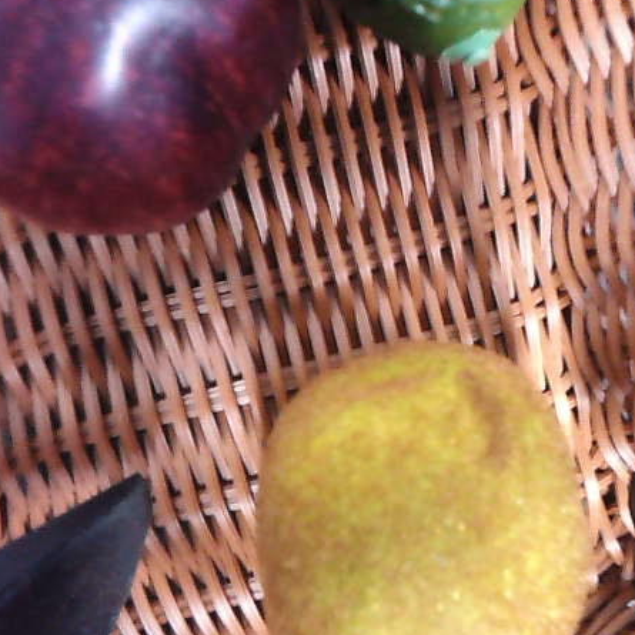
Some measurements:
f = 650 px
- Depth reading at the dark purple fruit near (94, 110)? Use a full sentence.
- In this image, the depth of the dark purple fruit near (94, 110) is roughly 8.2 cm.
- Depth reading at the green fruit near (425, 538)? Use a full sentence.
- In this image, the depth of the green fruit near (425, 538) is roughly 9.5 cm.
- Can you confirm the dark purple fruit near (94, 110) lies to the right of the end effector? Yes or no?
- No
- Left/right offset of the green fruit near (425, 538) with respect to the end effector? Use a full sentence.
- Measured sideways from the fingers, the position of the green fruit near (425, 538) is 0.4 cm right.
